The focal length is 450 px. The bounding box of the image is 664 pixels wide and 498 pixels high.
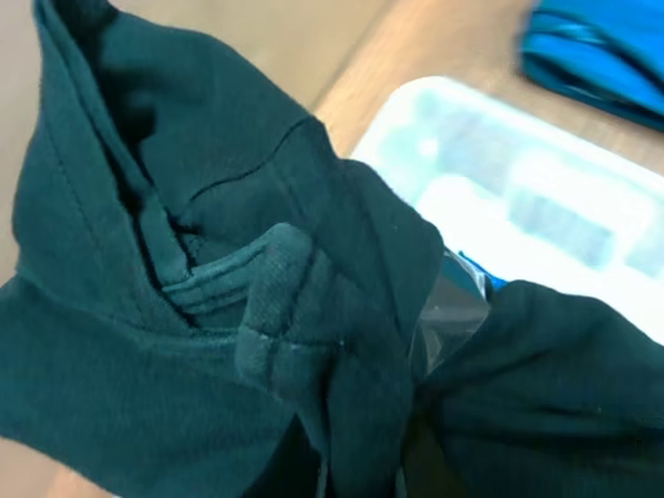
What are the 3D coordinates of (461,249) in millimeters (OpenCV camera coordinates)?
(120, 1, 410)

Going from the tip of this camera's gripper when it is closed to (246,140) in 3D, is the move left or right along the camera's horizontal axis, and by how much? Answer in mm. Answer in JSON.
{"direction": "left", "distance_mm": 27}

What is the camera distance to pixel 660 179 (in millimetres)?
251

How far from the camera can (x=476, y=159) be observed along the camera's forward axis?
1.149 feet

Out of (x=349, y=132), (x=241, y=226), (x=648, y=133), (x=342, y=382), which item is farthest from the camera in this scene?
(x=349, y=132)

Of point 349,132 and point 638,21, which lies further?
point 349,132

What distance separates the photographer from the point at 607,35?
0.352 metres

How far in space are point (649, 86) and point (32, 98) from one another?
1.487ft

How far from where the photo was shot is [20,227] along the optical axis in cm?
13.5

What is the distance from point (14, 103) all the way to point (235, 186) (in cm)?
27.0

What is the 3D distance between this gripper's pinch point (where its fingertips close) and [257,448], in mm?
34

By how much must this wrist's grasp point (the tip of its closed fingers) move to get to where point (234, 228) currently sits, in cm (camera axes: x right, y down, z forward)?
(-3.0, -3.9, 2.2)

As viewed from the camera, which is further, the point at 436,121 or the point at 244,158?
the point at 436,121

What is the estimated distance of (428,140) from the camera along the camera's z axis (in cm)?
35.4

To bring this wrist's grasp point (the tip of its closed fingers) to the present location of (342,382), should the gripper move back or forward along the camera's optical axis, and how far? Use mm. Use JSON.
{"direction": "back", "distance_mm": 20}

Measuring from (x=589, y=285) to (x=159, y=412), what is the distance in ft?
1.191

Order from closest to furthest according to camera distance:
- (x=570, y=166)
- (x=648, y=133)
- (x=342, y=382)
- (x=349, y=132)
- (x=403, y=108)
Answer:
(x=342, y=382), (x=570, y=166), (x=403, y=108), (x=648, y=133), (x=349, y=132)

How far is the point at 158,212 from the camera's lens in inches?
4.77

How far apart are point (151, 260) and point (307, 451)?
2.88 inches

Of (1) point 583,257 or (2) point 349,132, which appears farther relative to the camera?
(2) point 349,132

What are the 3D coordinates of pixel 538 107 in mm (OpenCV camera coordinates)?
(202, -138, 425)

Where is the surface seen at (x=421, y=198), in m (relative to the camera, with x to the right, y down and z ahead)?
(0.083, -0.047, 0.411)

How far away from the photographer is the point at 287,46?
0.438 metres

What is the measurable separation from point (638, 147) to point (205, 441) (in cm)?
42.9

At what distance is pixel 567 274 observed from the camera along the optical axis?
377 mm

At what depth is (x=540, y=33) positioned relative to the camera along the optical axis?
390 mm
